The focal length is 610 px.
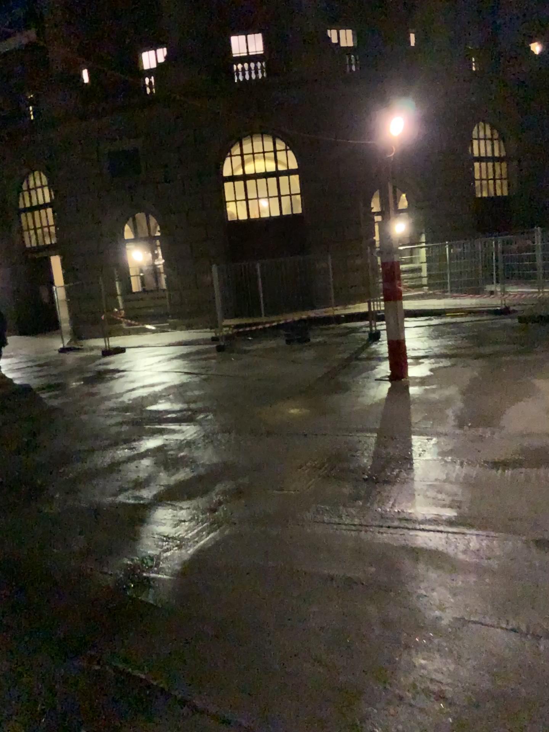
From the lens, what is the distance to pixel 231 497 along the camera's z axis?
3.98 m

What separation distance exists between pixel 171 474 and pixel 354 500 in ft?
4.88

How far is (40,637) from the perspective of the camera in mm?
2521

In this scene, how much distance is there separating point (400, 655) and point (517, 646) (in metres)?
0.42

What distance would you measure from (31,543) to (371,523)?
1878 mm

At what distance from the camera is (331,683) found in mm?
2053

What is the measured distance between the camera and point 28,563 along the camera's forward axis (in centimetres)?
313

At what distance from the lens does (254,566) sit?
299cm

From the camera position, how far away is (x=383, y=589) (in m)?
2.65

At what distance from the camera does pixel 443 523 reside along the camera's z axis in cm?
329

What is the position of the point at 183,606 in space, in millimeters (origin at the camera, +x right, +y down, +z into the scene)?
(-391, 1077, 2645)

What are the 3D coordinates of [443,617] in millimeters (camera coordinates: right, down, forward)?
(666, 1018, 2391)

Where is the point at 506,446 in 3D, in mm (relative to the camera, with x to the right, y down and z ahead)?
(1691, 640, 4430)

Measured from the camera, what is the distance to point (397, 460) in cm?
438

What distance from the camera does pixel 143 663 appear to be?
2.28 m

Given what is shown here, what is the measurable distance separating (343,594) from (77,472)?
9.05 feet
